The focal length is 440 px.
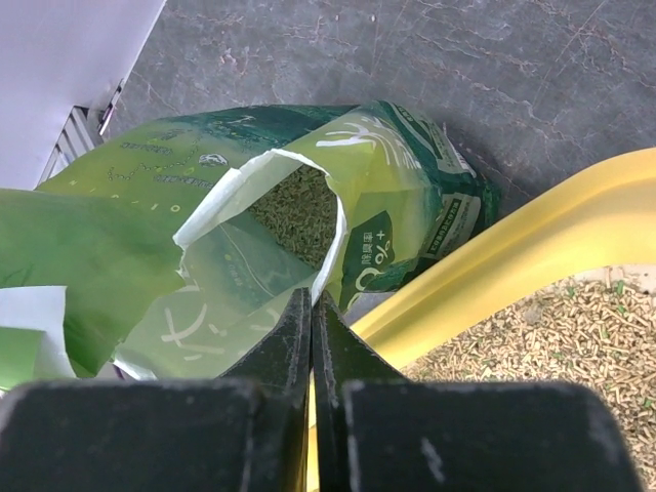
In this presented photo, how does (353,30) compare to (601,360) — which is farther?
(353,30)

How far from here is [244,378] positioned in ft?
0.258

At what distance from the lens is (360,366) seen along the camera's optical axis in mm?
84

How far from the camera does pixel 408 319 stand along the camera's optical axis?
21.1 cm

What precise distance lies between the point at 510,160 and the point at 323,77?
0.174 metres

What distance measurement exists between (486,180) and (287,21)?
23.8 cm

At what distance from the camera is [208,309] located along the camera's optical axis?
0.556 feet

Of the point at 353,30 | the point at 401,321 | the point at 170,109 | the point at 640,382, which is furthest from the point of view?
the point at 170,109

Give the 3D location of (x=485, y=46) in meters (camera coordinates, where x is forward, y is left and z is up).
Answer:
(0.304, -0.108, 0.137)

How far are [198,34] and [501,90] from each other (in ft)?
1.080

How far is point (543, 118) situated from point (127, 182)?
0.827 ft

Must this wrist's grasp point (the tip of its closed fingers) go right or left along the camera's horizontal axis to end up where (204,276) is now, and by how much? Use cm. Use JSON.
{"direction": "left", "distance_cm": 4.3}

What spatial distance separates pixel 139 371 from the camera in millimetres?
153

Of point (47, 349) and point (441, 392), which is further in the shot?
point (47, 349)

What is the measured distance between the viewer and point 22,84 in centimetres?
55.7

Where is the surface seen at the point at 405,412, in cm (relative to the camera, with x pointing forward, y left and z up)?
(3.3, -0.6, -1.2)

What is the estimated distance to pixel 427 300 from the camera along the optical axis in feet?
0.700

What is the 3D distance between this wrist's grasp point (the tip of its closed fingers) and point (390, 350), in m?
0.067

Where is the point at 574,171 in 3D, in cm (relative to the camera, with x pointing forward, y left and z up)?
(27.8, -15.4, 4.7)

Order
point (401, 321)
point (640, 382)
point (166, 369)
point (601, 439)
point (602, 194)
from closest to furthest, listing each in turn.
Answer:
point (601, 439) < point (166, 369) < point (602, 194) < point (401, 321) < point (640, 382)

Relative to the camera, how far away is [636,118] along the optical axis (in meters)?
0.259

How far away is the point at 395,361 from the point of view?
0.197 metres

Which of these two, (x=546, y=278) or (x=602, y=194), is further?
(x=602, y=194)

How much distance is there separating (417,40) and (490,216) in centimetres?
14.6

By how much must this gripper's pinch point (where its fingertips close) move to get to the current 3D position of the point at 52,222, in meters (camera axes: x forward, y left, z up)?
(0.009, 0.095, 0.026)

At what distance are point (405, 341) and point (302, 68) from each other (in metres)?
0.286

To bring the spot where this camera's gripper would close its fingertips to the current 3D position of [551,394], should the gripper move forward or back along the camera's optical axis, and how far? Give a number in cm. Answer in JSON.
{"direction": "back", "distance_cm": 11.5}
